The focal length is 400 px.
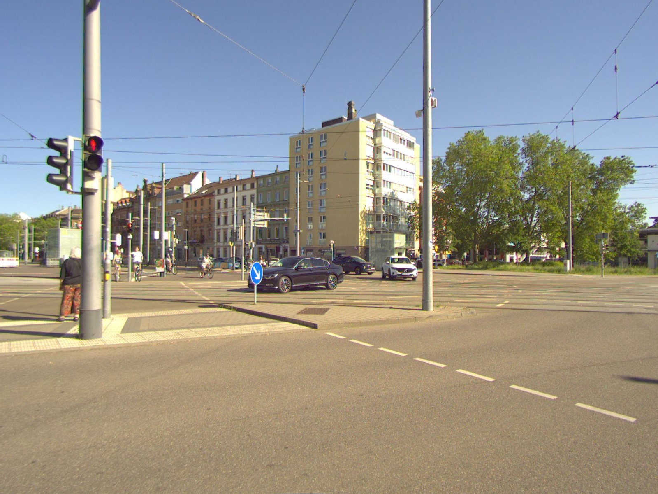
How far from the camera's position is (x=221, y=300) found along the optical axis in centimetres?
1188

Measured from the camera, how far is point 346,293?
14871 millimetres

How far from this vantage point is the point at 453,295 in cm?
1459

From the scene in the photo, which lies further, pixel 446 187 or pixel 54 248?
pixel 446 187

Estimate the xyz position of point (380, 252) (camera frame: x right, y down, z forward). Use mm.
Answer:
(5982, 606, 48195)

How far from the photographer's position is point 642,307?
39.1 feet

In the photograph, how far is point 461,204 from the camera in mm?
61793

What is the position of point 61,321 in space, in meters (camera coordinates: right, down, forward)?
(-5.52, 1.48, 8.08)

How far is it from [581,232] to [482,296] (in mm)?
58087

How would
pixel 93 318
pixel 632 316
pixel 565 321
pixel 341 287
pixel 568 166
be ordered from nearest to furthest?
pixel 93 318
pixel 565 321
pixel 632 316
pixel 341 287
pixel 568 166

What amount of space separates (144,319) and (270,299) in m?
4.85

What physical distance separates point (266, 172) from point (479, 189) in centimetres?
3869

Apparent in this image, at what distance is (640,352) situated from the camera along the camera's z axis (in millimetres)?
6704

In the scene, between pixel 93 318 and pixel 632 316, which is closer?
pixel 93 318

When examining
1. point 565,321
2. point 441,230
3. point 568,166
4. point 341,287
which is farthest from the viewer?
point 568,166

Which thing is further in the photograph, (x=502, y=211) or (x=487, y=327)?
(x=502, y=211)

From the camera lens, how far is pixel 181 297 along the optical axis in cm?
1285

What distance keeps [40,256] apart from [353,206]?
45.6 meters

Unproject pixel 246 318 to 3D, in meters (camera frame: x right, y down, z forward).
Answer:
(-1.79, 1.49, 8.73)

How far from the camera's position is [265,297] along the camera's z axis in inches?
507

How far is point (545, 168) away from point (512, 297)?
50.3 metres

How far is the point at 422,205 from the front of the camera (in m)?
10.2

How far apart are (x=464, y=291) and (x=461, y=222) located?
51097 mm
